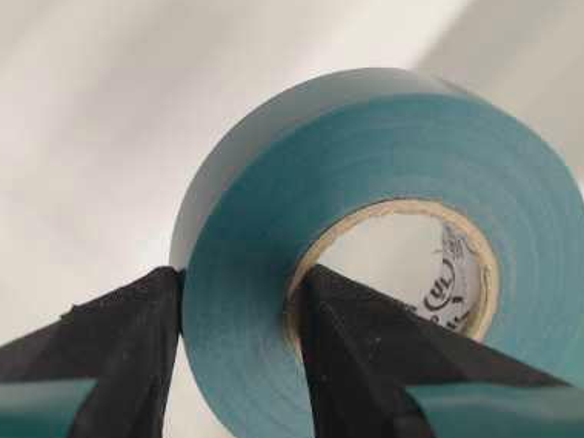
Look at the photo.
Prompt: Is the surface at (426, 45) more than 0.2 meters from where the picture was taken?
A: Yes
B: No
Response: A

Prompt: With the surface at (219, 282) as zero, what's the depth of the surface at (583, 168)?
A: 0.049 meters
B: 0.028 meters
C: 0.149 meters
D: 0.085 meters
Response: D

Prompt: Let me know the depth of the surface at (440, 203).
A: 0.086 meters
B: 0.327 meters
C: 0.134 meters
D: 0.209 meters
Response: C

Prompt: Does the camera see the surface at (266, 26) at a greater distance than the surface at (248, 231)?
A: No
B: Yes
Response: B

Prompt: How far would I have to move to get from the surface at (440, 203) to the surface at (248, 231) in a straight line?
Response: 0.026 meters.

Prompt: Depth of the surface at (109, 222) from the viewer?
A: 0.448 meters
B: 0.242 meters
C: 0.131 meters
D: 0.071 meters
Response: B

